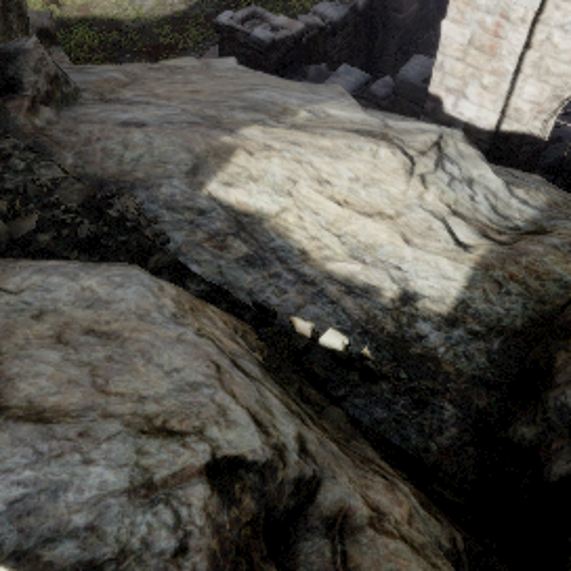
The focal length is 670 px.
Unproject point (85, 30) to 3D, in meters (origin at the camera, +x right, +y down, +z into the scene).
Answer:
(-6.37, -8.17, 20.61)

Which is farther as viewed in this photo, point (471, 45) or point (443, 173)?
point (471, 45)

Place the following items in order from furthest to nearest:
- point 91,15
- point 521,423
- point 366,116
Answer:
point 91,15 > point 366,116 > point 521,423

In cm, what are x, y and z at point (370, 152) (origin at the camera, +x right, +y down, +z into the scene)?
(79, -125, 602)

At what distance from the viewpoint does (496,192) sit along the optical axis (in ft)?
21.0

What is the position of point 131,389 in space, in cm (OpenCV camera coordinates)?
(-72, 46, 338)

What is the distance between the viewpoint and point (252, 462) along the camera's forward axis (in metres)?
3.18

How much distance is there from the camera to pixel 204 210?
5498mm

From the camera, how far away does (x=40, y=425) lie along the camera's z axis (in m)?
3.08

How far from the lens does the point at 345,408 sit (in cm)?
460

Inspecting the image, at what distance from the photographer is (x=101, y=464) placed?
9.56ft

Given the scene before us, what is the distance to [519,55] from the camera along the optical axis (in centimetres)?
968

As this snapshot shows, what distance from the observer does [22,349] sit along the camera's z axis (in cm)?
356

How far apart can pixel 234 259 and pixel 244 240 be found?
188mm

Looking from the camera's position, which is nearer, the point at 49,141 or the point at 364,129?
the point at 49,141

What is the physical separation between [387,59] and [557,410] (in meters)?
15.7

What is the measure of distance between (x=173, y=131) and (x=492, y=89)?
636 centimetres

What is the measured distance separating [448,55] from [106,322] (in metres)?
8.43

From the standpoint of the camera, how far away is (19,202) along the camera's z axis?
527cm

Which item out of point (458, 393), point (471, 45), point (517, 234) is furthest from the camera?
point (471, 45)

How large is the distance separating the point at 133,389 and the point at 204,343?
604 millimetres

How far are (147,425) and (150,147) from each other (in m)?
3.30

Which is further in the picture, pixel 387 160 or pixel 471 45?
pixel 471 45
